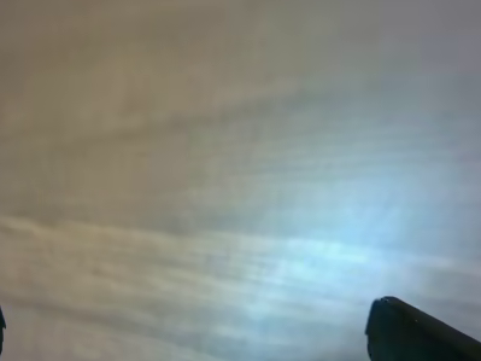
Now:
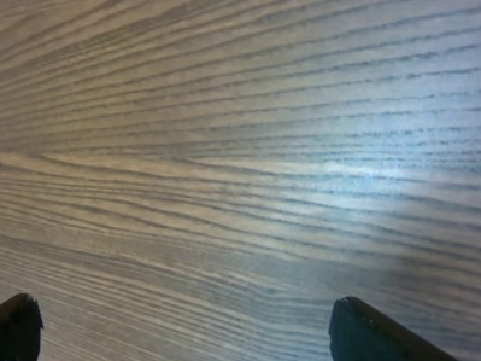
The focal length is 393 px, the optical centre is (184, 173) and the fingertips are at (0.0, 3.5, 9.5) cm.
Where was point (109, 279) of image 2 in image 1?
[102, 334]
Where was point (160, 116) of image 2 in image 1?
[159, 197]
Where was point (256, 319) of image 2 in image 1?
out of view
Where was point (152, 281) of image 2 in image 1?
[142, 334]
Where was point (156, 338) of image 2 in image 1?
out of view
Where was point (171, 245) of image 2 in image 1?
[162, 303]
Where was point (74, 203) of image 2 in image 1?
[76, 266]
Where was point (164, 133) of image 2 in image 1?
[161, 210]
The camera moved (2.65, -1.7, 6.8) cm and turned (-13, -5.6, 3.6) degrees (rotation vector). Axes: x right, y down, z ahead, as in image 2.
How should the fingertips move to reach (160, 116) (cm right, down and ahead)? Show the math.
In image 1: (159, 197)
Lens distortion: small
With the camera's turn undone = (159, 197) rotated by (13, 5.6, -3.6) degrees = (196, 108)
Disparity in x = 196 - 160 = 36 px
Pixels from centre = 196 - 184 = 12 px
Depth = (focal length · move right - pixels from centre · move ahead) / disparity = (393 · 2.65 - 12 · 6.8) / 36 = (1041.45 - 81.6) / 36 = 959.85 / 36 = 26.7 cm
Right of the camera = (x - centre x) · depth / focal length = (160 - 184) · 26.7 / 393 = -1.6 cm
Down from the camera = (y - centre y) · depth / focal length = (116 - 173) · 26.7 / 393 = -3.9 cm
From the fingertips = (right, down, depth) - fingertips = (-1.6, -3.9, 26.7) - (0.0, 3.5, 9.5) = (-1.6, -7.4, 17.2) cm
Would the fingertips close on that exact spot? no
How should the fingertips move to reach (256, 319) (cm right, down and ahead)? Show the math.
In image 1: out of view, so can't triangulate
Depth ≈ 22.7 cm
Right of the camera = (x - centre x) · depth / focal length = (256 - 184) · 22.7 / 393 = 4.2 cm
Down from the camera = (y - centre y) · depth / focal length = (319 - 173) · 22.7 / 393 = 8.4 cm
From the fingertips = (right, down, depth) - fingertips = (4.2, 8.4, 22.7) - (0.0, 3.5, 9.5) = (4.2, 4.9, 13.2) cm
Would the fingertips close on that exact spot? no
